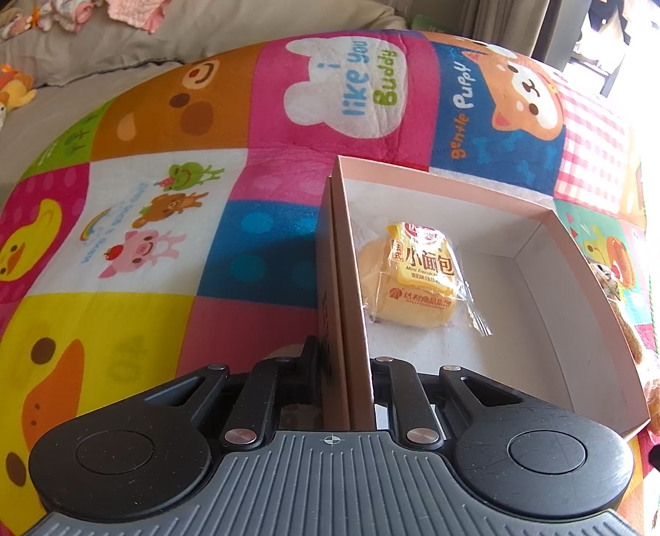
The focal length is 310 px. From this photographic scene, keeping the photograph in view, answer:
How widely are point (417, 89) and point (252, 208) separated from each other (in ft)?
0.713

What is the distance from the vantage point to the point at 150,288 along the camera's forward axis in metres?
0.173

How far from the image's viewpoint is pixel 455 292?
16.8cm

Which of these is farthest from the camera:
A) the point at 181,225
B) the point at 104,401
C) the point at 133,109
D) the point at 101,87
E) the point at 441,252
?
the point at 101,87

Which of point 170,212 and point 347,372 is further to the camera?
point 170,212

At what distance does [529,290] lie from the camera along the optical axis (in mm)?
221

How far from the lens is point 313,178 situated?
26.7 cm

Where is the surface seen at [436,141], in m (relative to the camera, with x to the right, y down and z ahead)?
(0.114, -0.145, 0.303)

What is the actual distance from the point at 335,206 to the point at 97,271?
7.23 inches

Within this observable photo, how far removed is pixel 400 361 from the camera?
0.097 meters

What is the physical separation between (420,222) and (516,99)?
10.07 inches

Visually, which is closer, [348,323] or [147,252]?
[348,323]

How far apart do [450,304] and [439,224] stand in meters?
0.069

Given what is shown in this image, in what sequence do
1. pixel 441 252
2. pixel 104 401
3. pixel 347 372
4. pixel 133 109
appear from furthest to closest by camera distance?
pixel 133 109 → pixel 441 252 → pixel 104 401 → pixel 347 372

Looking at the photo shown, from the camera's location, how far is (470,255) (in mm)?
229

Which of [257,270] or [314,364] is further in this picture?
[257,270]

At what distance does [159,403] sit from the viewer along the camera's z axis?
0.070 metres

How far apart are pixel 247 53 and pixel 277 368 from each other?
333 mm

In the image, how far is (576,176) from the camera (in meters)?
0.324

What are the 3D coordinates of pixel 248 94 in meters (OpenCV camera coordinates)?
(-0.086, -0.182, 0.268)

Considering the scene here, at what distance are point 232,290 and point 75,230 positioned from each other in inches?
8.71

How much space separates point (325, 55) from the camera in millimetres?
268

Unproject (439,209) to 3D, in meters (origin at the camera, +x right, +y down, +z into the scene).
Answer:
(0.074, -0.044, 0.201)
